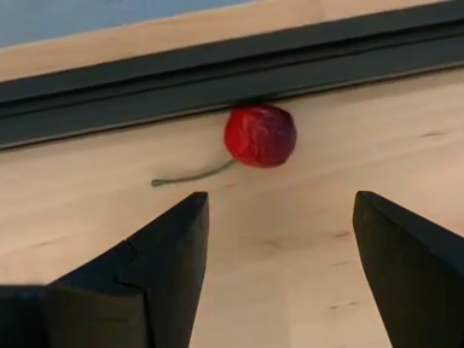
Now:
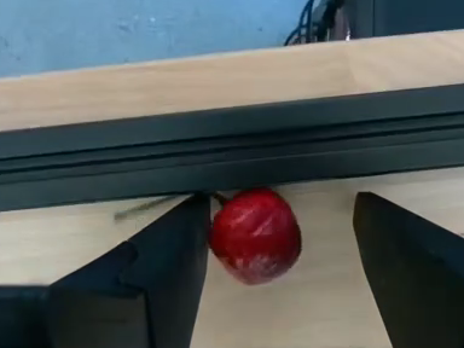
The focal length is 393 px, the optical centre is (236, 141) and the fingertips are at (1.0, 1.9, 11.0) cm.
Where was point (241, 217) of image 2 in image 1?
[246, 123]
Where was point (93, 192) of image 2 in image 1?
[111, 120]
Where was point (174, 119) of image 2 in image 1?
[178, 53]
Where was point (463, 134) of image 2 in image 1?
[418, 47]
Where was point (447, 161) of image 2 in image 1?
[409, 70]
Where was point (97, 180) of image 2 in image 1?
[111, 108]
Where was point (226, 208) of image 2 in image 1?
[233, 119]
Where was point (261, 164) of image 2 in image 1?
[258, 82]
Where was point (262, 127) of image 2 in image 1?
[255, 52]
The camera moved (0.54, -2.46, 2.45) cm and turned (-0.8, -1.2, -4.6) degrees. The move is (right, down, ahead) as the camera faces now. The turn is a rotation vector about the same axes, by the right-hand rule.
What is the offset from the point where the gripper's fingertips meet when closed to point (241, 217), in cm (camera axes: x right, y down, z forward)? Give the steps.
In image 1: (246, 123)
Lens distortion: small
Without the rotation = (246, 123) rotated by (0.8, 1.2, 4.6) degrees = (256, 119)
Shift in y = 119 - 217 = -98 px
Pixels from centre = 119 - 141 = -22 px
Depth = (focal length · move down - pixels from centre · move ahead) / shift = (393 · (-2.46) - (-22) · 2.45) / (-98) = (-966.78 - (-53.9)) / (-98) = -912.88 / (-98) = 9.3 cm
Right of the camera = (x - centre x) · depth / focal length = (241 - 236) · 9.3 / 393 = 0.1 cm
Down from the camera = (y - centre y) · depth / focal length = (217 - 141) · 9.3 / 393 = 1.8 cm
From the fingertips = (right, down, depth) - fingertips = (0.1, 1.8, 9.3) - (1.0, 1.9, 11.0) = (-0.9, -0.1, -1.7) cm
Between the fingers? yes
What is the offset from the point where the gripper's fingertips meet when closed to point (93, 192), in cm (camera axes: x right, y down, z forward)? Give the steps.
In image 1: (111, 120)
Lens distortion: small
Without the rotation = (111, 120) rotated by (0.8, 1.2, 4.6) degrees = (122, 105)
Shift in y = 105 - 192 = -87 px
Pixels from centre = 105 - 141 = -36 px
Depth = (focal length · move down - pixels from centre · move ahead) / shift = (393 · (-2.46) - (-36) · 2.45) / (-87) = (-966.78 - (-88.2)) / (-87) = -878.58 / (-87) = 10.1 cm
Right of the camera = (x - centre x) · depth / focal length = (93 - 236) · 10.1 / 393 = -3.7 cm
Down from the camera = (y - centre y) · depth / focal length = (192 - 141) · 10.1 / 393 = 1.3 cm
From the fingertips = (right, down, depth) - fingertips = (-3.7, 1.3, 10.1) - (1.0, 1.9, 11.0) = (-4.7, -0.6, -0.9) cm
Between the fingers? maybe
